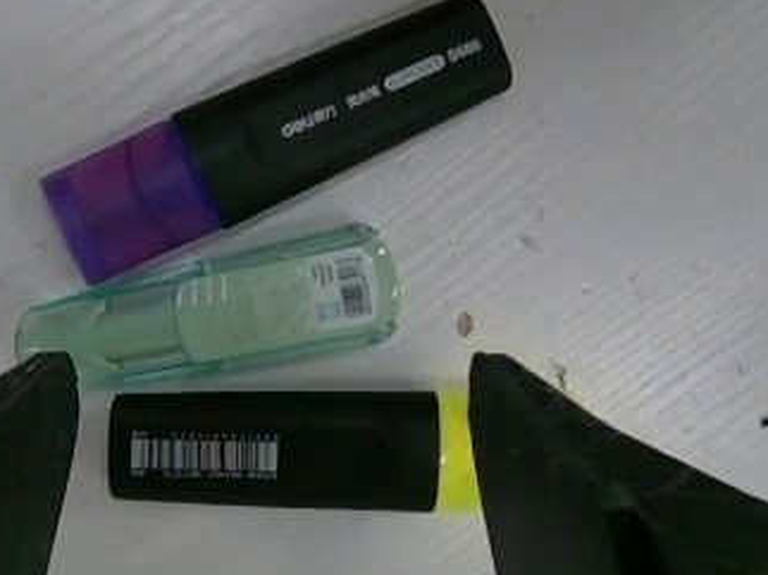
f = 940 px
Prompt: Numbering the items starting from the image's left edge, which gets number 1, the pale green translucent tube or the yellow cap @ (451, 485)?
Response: The pale green translucent tube

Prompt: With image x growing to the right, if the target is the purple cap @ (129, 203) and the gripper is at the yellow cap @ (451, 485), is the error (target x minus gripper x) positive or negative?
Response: Negative

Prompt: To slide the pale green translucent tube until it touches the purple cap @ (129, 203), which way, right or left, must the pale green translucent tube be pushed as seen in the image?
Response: Left

